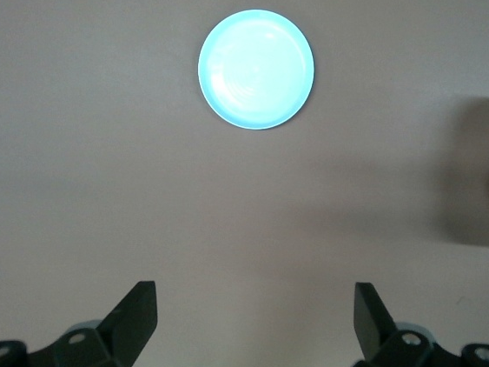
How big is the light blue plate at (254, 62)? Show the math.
Actual size: about 18.5 cm
Opposite edges: (255, 10), (255, 129)
Size in pixels = 129 - 10 = 119 px
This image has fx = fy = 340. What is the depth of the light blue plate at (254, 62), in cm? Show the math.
Distance from the camera = focal length * actual size / size in pixels = 340 * 18.5 / 119 = 52.9 cm
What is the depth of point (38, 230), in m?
0.604
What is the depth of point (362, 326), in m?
0.140
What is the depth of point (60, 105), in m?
0.567
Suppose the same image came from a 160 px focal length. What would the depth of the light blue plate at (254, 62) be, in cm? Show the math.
Distance from the camera = focal length * actual size / size in pixels = 160 * 18.5 / 119 = 24.9 cm
